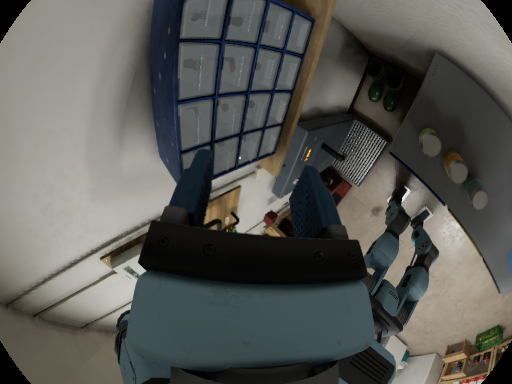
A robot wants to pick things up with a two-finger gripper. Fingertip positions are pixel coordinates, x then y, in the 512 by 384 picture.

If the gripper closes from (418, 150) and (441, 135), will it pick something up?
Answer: Yes

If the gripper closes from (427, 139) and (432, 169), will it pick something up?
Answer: No

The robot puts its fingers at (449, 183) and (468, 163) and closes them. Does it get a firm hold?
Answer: Yes

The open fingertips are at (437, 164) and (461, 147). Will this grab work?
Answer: No

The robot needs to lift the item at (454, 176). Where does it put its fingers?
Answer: [[445, 177], [466, 159]]

